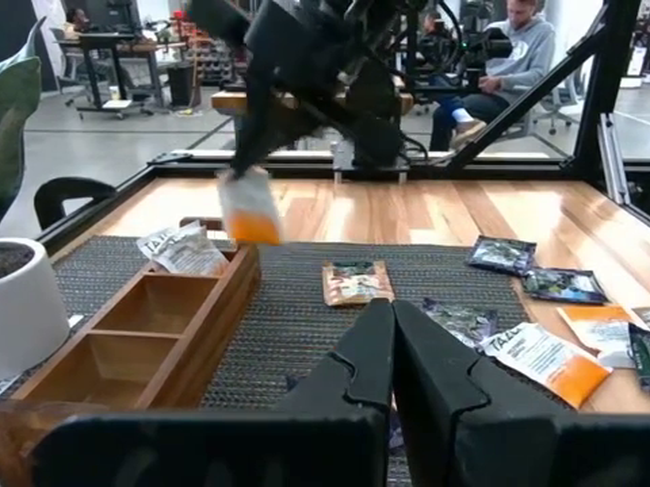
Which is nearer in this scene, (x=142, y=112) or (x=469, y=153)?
(x=469, y=153)

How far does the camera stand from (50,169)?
9.626 ft

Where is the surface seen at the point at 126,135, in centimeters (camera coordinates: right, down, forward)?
(-160.4, -87.5, 369.0)

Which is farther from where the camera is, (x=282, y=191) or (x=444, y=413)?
(x=282, y=191)

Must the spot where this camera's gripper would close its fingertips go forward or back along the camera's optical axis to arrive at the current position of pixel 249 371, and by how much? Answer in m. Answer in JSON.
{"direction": "forward", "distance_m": 0.224}

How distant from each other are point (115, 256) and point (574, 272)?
0.504m

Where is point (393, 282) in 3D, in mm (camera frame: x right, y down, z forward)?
(70, 39, 440)

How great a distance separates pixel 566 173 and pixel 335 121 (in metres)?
0.564

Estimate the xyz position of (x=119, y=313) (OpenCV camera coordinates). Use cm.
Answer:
(-15.1, 5.2, 33.5)

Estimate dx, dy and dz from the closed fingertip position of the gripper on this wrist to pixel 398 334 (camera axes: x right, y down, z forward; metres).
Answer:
(-0.004, -0.002, -0.024)

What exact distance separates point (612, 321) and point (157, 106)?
458.6 centimetres

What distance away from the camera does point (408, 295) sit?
0.415 m

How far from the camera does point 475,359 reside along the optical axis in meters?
0.070

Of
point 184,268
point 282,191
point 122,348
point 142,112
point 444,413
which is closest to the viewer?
point 444,413

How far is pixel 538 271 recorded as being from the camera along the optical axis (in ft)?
1.456

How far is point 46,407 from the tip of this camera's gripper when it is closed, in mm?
212

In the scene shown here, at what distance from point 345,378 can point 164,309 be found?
343 millimetres

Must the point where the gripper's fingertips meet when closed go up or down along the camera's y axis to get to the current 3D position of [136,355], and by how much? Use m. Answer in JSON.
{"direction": "down", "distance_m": 0.058}

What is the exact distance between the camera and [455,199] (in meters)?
0.647

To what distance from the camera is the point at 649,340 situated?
1.086 ft

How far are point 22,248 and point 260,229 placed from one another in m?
0.188

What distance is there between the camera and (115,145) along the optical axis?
342.3 cm

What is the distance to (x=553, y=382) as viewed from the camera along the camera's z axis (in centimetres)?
30.0

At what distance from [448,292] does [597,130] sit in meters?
0.456

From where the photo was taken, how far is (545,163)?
28.88 inches

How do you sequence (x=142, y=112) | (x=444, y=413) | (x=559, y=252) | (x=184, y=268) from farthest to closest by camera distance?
(x=142, y=112) → (x=559, y=252) → (x=184, y=268) → (x=444, y=413)

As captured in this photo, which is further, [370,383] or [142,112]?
[142,112]
